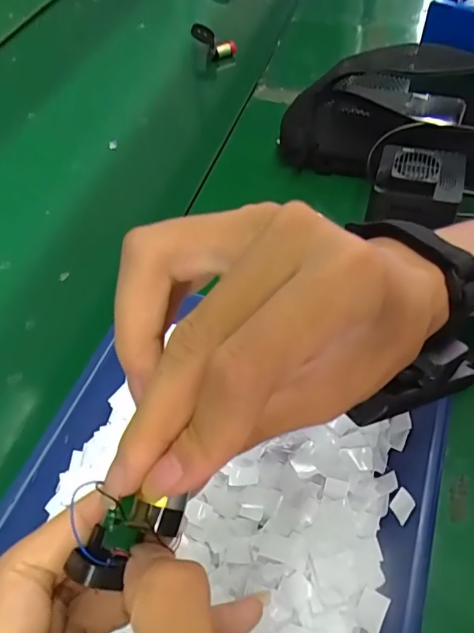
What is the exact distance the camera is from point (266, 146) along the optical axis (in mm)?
685

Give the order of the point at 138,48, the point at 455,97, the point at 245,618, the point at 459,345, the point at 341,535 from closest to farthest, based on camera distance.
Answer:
the point at 245,618 < the point at 459,345 < the point at 341,535 < the point at 455,97 < the point at 138,48

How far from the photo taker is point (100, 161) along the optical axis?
22.28 inches

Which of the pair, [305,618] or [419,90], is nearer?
[305,618]

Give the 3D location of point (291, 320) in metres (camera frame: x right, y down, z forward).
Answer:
(0.014, 0.001, 0.122)

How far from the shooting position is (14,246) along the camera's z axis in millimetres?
478

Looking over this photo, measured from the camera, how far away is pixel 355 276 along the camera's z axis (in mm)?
128

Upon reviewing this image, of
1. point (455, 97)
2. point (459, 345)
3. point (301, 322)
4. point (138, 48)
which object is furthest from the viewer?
point (138, 48)

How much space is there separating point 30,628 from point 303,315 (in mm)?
107

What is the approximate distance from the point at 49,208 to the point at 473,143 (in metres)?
0.42

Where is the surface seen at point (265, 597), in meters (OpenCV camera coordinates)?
(0.016, 0.161, 0.266)

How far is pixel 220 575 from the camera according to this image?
0.28 metres

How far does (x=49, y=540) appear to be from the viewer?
142 millimetres

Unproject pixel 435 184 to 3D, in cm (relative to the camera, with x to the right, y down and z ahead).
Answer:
(17.5, -11.6, 41.8)

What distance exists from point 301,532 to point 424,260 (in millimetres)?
184

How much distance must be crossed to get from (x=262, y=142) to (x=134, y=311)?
1.948 feet

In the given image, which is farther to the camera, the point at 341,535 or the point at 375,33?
the point at 375,33

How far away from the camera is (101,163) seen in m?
0.56

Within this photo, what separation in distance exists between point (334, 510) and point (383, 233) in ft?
0.59

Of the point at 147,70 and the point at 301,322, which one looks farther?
the point at 147,70

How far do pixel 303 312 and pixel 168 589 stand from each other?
7.8 cm

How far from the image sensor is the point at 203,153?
0.82 meters

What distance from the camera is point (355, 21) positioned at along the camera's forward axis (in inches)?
29.59
